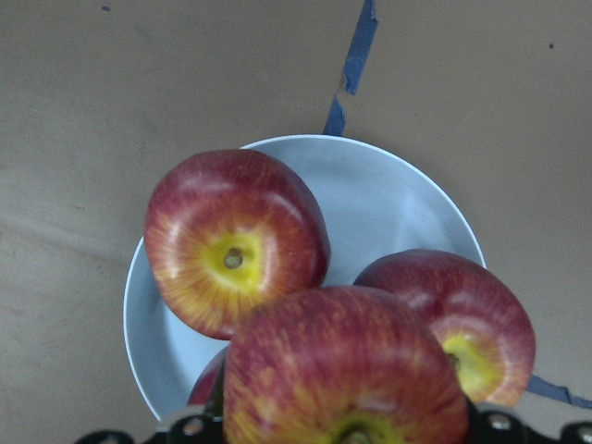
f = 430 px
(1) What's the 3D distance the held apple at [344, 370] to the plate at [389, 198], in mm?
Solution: about 126 mm
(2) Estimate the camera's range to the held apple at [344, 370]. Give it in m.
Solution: about 0.107 m
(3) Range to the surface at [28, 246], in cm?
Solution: about 22.5 cm
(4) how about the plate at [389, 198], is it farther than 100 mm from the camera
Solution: yes
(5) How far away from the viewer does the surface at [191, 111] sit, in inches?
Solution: about 8.6 in
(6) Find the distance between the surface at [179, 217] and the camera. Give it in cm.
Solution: about 15.6 cm
